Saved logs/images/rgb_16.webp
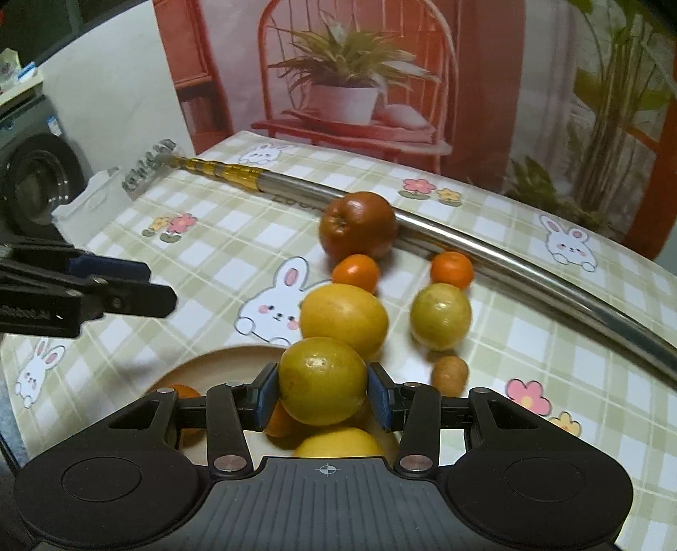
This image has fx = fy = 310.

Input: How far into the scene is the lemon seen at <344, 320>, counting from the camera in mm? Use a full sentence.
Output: Looking through the camera, the lemon seen at <344, 320> is about 196 mm away.
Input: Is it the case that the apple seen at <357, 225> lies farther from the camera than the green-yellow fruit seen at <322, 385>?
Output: yes
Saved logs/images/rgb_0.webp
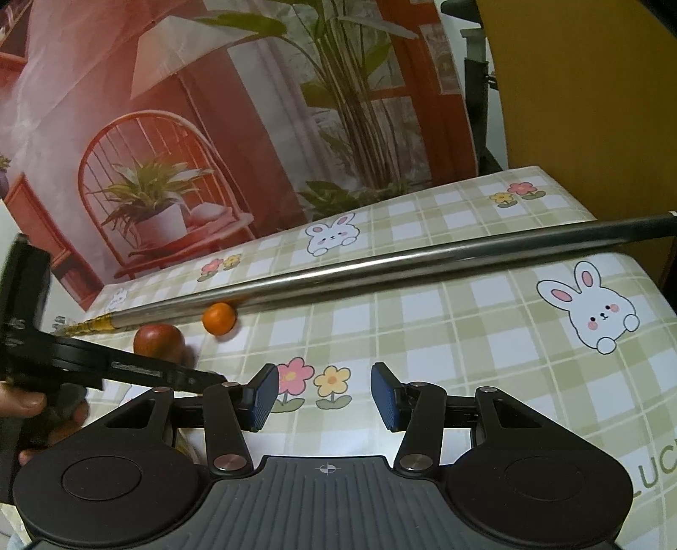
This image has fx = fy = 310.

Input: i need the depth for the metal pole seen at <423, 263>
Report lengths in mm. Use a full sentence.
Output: The metal pole seen at <423, 263> lies at roughly 278 mm from the camera.
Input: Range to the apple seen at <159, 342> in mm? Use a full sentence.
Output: The range from the camera to the apple seen at <159, 342> is 297 mm.
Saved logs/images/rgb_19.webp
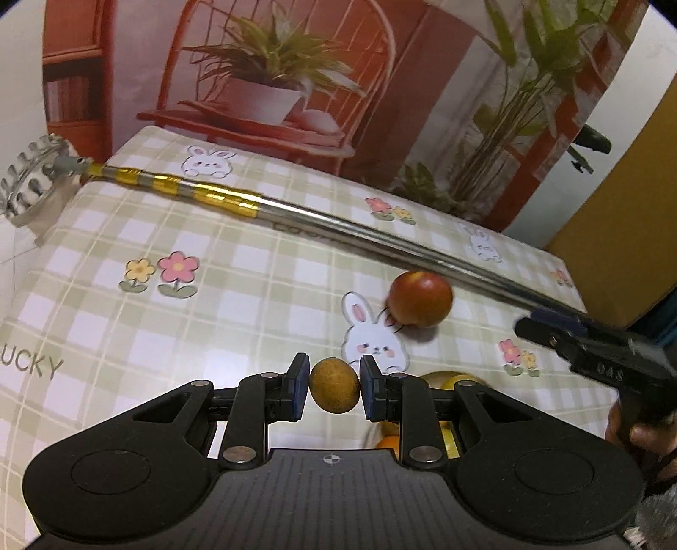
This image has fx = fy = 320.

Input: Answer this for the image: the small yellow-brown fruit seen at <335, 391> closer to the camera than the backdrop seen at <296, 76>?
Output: yes
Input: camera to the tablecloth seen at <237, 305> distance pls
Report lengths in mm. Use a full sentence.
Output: The estimated depth of the tablecloth seen at <237, 305> from the camera is 282 mm.
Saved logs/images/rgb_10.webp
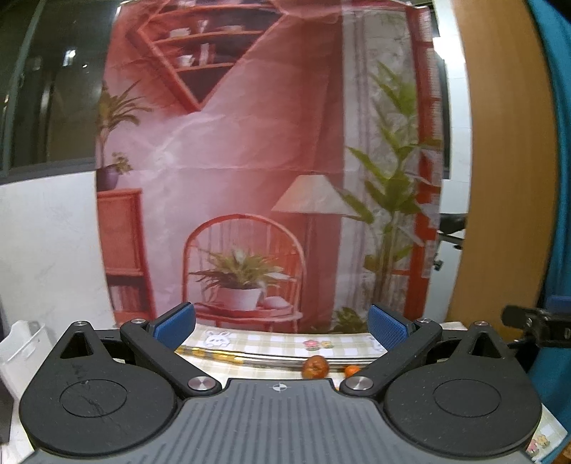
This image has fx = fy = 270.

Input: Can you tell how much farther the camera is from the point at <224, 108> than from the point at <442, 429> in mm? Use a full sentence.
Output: Measured from the camera, the point at <224, 108> sits behind the point at <442, 429> by 701 mm.
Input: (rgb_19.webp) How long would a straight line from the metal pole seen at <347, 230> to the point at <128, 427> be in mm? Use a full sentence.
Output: The direct distance between the metal pole seen at <347, 230> and the point at <128, 427> works out to 323 mm.
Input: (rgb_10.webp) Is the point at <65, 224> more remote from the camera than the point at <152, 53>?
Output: yes
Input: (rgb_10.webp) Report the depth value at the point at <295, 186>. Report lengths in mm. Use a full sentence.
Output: The z-distance from the camera to the point at <295, 186> is 806 mm.
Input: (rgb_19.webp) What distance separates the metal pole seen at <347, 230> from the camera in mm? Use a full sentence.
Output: Measured from the camera, the metal pole seen at <347, 230> is 362 mm away.
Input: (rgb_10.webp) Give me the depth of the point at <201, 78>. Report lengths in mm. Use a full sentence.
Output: The camera is separated from the point at <201, 78> by 707 mm.
